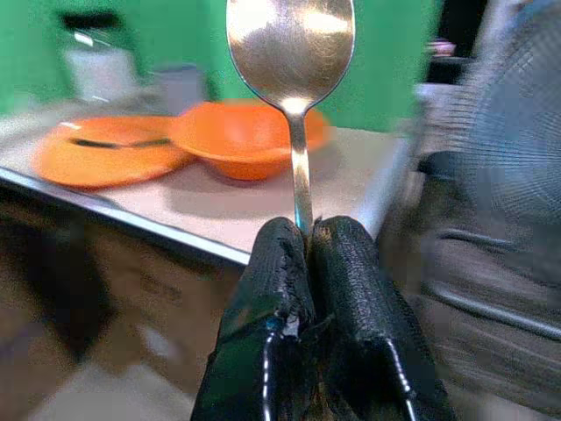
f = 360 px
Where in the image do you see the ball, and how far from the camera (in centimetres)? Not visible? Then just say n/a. n/a
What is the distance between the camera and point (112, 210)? 37.8 cm.
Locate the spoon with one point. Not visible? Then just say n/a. (293, 53)
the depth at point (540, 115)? 50.7 cm.
